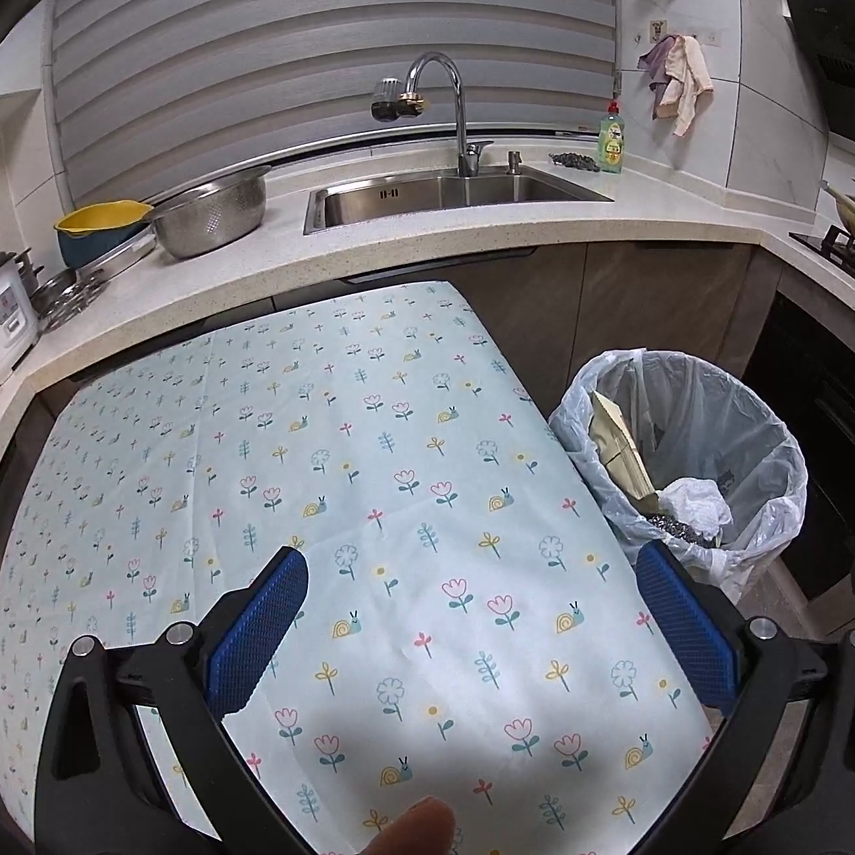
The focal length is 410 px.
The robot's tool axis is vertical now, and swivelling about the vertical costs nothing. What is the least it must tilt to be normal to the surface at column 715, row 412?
approx. 82 deg
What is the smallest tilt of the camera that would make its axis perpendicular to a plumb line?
approx. 45 deg
